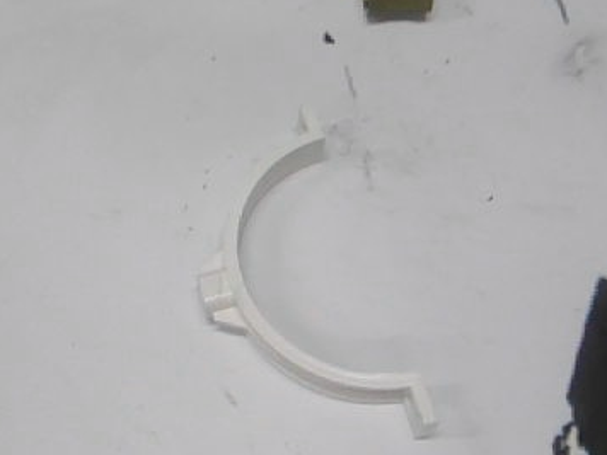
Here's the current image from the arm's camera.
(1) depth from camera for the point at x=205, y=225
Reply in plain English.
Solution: The z-distance from the camera to the point at x=205, y=225 is 14.6 in.
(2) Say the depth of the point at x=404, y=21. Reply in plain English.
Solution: The distance from the camera to the point at x=404, y=21 is 17.1 in.
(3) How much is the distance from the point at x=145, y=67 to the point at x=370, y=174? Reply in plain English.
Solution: A string stretched from the point at x=145, y=67 to the point at x=370, y=174 would measure 4.9 in.
